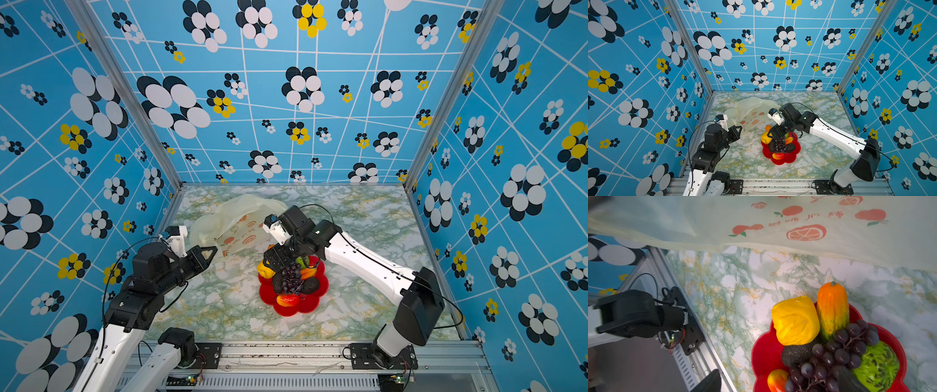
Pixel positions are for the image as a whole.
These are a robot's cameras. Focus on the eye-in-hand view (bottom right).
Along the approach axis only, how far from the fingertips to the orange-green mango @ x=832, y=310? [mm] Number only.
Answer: 91
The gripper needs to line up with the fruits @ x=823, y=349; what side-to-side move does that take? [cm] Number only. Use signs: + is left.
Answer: -6.7
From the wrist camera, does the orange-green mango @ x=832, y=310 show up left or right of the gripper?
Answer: right
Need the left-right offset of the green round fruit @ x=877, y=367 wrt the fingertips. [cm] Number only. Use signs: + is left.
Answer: -12.8
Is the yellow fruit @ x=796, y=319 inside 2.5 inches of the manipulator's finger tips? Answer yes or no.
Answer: no
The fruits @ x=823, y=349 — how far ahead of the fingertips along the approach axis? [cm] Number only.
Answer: 7.6
